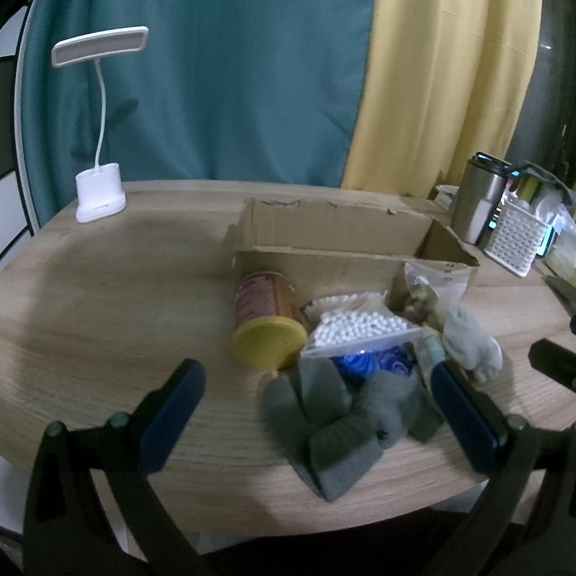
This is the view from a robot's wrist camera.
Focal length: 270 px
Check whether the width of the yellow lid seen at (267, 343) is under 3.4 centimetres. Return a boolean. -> False
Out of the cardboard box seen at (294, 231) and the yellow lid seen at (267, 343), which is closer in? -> The yellow lid
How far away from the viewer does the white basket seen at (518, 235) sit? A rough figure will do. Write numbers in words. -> Thirty-eight centimetres
